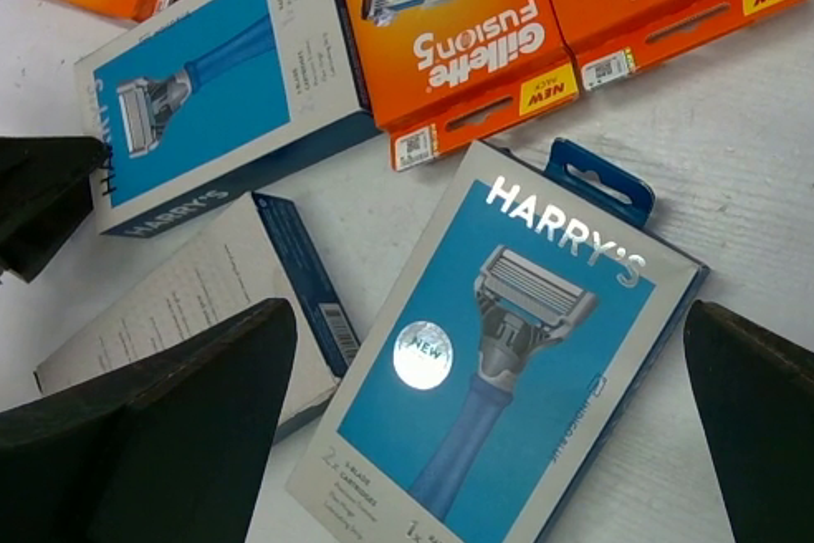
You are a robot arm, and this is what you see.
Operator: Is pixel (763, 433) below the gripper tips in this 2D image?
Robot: Yes.
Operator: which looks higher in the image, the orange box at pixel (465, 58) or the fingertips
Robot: The orange box at pixel (465, 58) is higher in the image.
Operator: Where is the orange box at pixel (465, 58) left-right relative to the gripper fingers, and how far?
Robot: Just about 0.8 centimeters to the left.
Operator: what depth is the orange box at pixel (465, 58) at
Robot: The camera is 30.4 centimeters from the orange box at pixel (465, 58).
